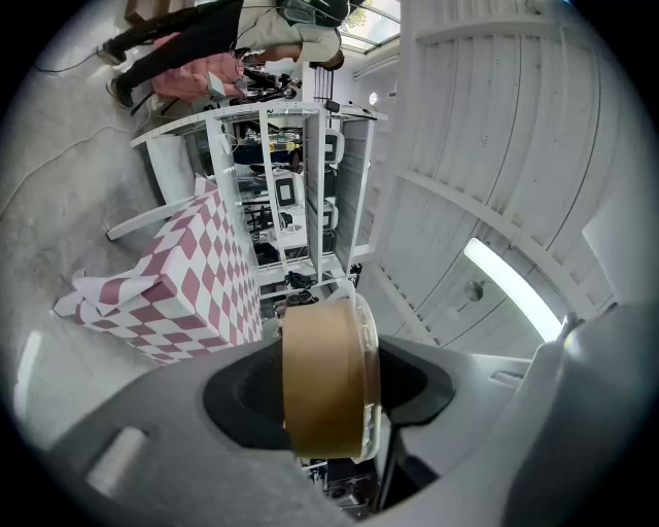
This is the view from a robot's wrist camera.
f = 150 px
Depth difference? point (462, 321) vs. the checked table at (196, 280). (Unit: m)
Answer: ~1.37m
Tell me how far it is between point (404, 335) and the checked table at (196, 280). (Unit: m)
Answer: ~3.75m
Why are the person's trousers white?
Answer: They aren't white; they're black.
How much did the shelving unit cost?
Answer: Can't tell from the photo.
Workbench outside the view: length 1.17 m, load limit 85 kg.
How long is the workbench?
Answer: The workbench is 1.17 m long.
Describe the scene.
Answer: The view is sideways and shows a gripper holding a roll of brown tape in a room with a concrete floor. Behind it are a table with a checked cover, a metal shelving unit full of items, and a person in dark trousers. A long bright light is on the white ceiling.
